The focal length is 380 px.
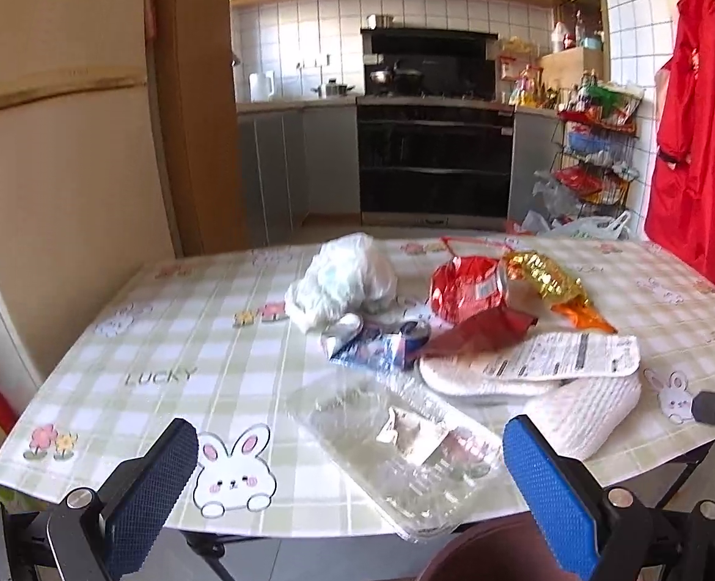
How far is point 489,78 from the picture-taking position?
2.188 m

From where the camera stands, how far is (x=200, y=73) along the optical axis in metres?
0.783

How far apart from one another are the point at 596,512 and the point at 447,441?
258 mm

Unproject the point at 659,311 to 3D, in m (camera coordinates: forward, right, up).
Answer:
(0.476, 0.504, -0.026)

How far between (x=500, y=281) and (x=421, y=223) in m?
1.936

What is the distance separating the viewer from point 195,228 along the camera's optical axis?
2.911ft

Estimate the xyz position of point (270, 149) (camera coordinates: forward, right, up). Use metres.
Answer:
(1.593, -0.390, 0.644)

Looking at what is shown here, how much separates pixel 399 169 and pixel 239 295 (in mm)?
1820

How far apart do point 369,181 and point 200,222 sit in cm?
149.5

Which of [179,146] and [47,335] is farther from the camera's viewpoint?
[179,146]

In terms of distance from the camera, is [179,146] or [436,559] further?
[179,146]

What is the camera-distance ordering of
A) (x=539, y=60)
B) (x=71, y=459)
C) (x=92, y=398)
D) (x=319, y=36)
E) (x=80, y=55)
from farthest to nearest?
1. (x=319, y=36)
2. (x=539, y=60)
3. (x=80, y=55)
4. (x=92, y=398)
5. (x=71, y=459)

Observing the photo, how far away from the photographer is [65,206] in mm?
492

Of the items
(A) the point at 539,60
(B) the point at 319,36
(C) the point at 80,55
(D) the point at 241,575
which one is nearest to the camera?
(C) the point at 80,55

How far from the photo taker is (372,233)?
218.3 cm

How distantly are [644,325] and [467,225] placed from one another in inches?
74.60

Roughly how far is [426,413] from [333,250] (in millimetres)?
251

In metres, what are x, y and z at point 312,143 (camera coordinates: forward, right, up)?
(2.131, -0.264, 0.883)

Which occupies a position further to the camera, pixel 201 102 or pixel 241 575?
pixel 201 102

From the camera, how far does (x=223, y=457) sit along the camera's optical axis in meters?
0.292

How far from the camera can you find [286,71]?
7.937 feet

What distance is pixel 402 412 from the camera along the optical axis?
338mm

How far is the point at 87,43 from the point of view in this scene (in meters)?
0.444
